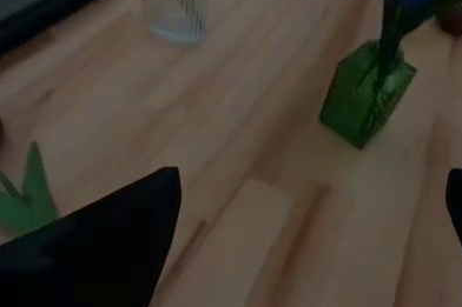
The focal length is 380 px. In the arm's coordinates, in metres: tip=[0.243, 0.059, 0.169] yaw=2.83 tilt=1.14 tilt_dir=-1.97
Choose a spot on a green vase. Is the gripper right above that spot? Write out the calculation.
Green vase: pixel (367, 97)
Where the gripper would land: below the image
Error right in the image ≈ 0.080 m
Error up in the image ≈ 0.176 m
Image right, in the arm's axes = (cos(yaw), sin(yaw)) = (cos(2.83), sin(2.83)) = (-0.952, 0.307)
Image up, in the arm's axes = (-sin(yaw), cos(yaw)) = (-0.307, -0.952)
Move = error right × image right + error up × image up = 0.080 × (-0.952, 0.307) + 0.176 × (-0.307, -0.952) = (-0.130, -0.143) m
Goal = tip + move = (0.243, 0.059) + (-0.130, -0.143) = (0.113, -0.084) m
Distance to move = √((-0.130)² + (-0.143)²) = 0.193 m
Lined up (within 0.02 m)? 0.193 ≥ 0.02, so no
